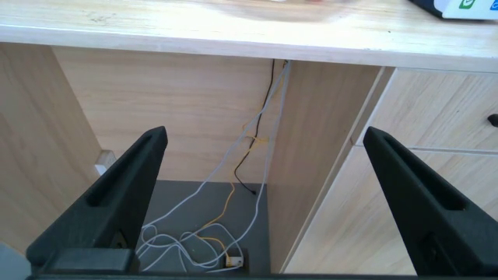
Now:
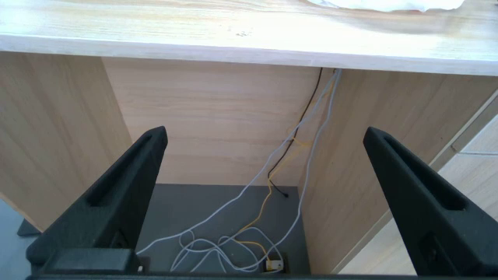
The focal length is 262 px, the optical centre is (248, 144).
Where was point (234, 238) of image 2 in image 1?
[197, 234]
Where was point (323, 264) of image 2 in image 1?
[278, 261]
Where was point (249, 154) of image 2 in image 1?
[213, 150]
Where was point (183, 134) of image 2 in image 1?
[144, 128]
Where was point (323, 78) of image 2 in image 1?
[275, 72]
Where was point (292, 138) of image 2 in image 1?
[252, 134]
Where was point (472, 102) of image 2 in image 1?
[362, 93]
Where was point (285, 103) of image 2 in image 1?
[242, 98]
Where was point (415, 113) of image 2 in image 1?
[332, 106]
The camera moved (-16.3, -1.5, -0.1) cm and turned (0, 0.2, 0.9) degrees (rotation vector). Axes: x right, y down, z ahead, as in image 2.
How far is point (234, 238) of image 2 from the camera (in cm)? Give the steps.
In image 1: (197, 234)
Lens distortion: small
Corrected for the turn = (197, 234) rotated by (0, -0.2, -0.9) degrees = (197, 235)
Disparity in x = 197 - 234 = -37 px
Pixels from centre = 197 - 248 = -51 px
Depth = (focal length * move right - pixels from centre * move ahead) / disparity = (262 * (-16.3) - (-51) * (-0.1)) / (-37) = (-4270.6 - 5.1) / (-37) = -4275.7 / (-37) = 115.6 cm
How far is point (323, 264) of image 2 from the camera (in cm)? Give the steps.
In image 1: (278, 261)
Lens distortion: small
Corrected for the turn = (278, 261) rotated by (0, -0.2, -0.9) degrees = (279, 260)
Disparity in x = 279 - 323 = -44 px
Pixels from centre = 279 - 248 = 31 px
Depth = (focal length * move right - pixels from centre * move ahead) / disparity = (262 * (-16.3) - 31 * (-0.1)) / (-44) = (-4270.6 - (-3.1)) / (-44) = -4267.5 / (-44) = 97.0 cm
